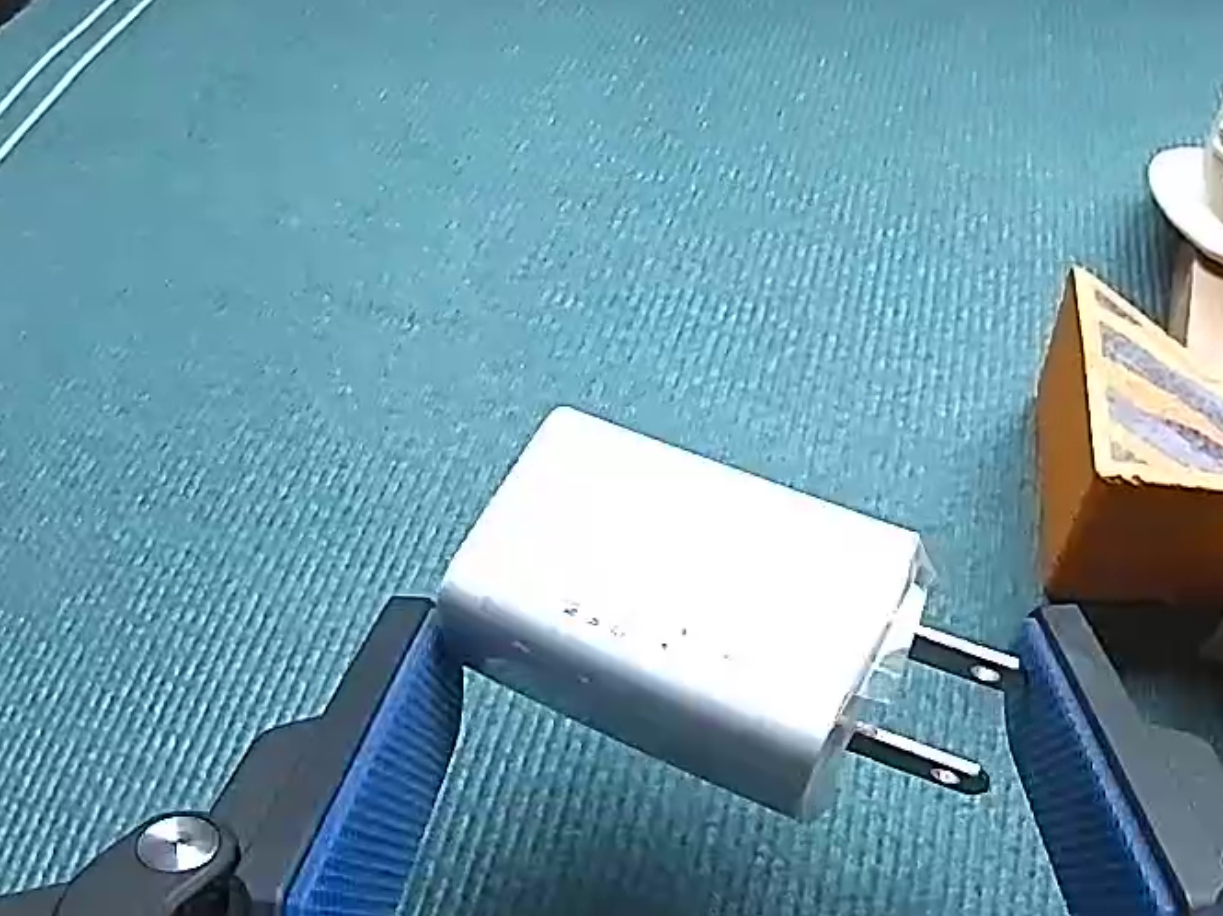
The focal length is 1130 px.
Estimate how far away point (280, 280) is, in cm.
20.7
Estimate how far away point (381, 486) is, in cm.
17.4
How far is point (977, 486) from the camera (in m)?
0.18
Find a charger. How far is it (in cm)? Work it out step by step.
Location: (699, 611)
Endpoints: (683, 769), (784, 488)
Span in pixels = √((784 - 683)² + (769 - 488)²) = 299 px
Actual span ≈ 3.0 cm
Distance from the camera = focal length × actual span / span in pixels = 1130 × 3.0 / 299 = 11.3 cm
